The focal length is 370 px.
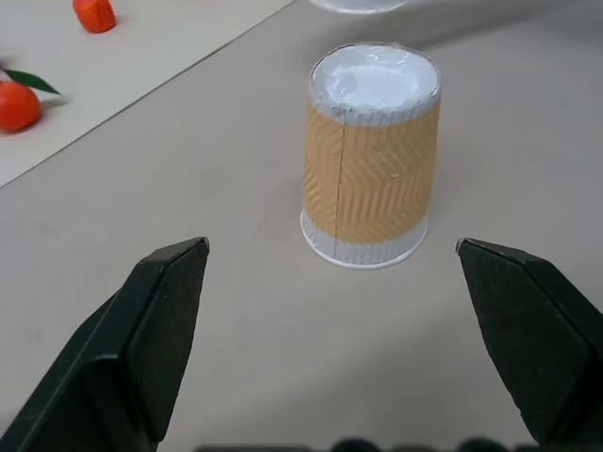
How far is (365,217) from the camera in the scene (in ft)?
0.544

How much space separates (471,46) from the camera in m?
0.318

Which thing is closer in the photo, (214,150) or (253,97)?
(214,150)

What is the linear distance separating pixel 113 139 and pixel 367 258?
0.211 meters

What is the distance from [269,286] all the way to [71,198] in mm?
151

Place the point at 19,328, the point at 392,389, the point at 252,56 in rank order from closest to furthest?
the point at 392,389
the point at 19,328
the point at 252,56

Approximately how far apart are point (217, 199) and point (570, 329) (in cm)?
19.3

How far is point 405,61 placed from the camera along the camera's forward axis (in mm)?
153

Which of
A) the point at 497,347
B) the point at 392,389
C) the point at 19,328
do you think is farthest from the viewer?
the point at 19,328

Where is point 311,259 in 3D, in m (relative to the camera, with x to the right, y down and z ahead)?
(0.004, 0.017, 0.193)

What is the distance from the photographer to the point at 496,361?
3.35 inches

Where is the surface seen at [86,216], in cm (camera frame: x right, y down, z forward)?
(-13.3, -0.6, 22.7)

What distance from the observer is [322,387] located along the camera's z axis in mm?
150

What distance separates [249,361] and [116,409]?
105 mm

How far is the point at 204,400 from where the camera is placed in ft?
0.495

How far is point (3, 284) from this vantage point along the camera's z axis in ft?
0.650

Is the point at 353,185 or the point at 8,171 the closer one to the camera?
the point at 353,185

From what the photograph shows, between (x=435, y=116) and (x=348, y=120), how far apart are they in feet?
0.125

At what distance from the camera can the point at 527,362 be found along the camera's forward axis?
0.073 meters

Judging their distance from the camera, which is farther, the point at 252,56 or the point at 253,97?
the point at 252,56

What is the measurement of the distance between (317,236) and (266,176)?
2.58 inches

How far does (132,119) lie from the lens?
0.292m

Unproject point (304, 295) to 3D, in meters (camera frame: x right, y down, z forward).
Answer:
(0.001, 0.033, 0.180)
